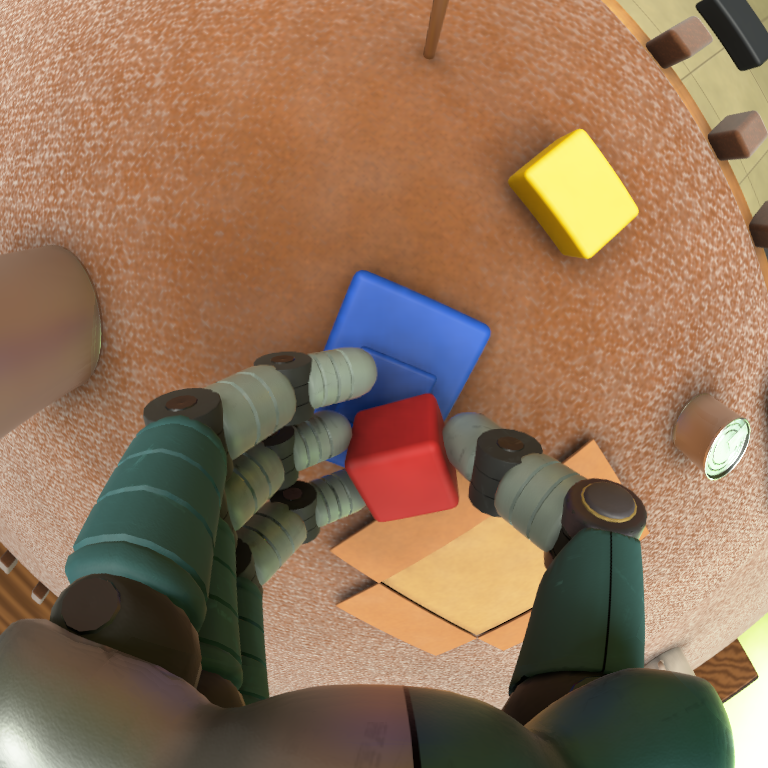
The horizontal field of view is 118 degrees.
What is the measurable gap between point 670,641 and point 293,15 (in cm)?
95.9

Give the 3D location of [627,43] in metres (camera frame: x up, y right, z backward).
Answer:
(0.237, 0.170, -0.141)

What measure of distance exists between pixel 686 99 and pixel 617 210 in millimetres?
161

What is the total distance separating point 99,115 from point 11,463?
411 millimetres

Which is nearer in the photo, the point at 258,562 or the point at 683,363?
the point at 258,562

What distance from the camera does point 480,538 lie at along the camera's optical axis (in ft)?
0.94

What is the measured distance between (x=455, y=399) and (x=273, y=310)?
128mm

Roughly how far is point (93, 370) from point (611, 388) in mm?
402

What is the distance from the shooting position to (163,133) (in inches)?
6.98

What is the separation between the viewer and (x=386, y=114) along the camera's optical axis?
0.18 m

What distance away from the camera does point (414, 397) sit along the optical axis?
0.21 metres

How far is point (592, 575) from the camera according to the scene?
8.7 centimetres

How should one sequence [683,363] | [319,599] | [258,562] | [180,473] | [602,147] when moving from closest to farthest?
[180,473], [258,562], [602,147], [683,363], [319,599]

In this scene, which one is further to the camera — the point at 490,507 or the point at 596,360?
the point at 596,360

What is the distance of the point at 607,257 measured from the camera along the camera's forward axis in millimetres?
205

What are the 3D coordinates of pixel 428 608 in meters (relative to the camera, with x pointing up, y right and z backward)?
(-0.224, 0.044, -0.325)

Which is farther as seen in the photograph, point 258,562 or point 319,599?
point 319,599

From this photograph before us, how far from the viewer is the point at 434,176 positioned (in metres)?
0.19

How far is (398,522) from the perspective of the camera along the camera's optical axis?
0.897ft

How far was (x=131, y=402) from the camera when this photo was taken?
0.25 meters

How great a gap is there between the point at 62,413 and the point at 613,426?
48.1cm

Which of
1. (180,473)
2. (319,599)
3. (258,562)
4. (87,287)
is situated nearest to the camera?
(180,473)

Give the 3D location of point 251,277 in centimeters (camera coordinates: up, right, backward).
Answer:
(6.6, -8.3, -21.6)
